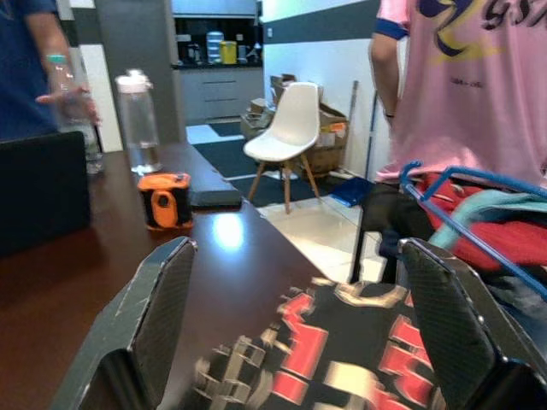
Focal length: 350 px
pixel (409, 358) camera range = 0.265 meters
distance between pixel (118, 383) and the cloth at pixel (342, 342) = 0.243 meters
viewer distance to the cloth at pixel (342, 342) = 0.281 meters
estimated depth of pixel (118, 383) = 0.066 meters
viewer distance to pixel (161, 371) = 0.078 meters
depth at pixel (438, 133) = 0.816 meters
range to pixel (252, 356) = 0.297 meters
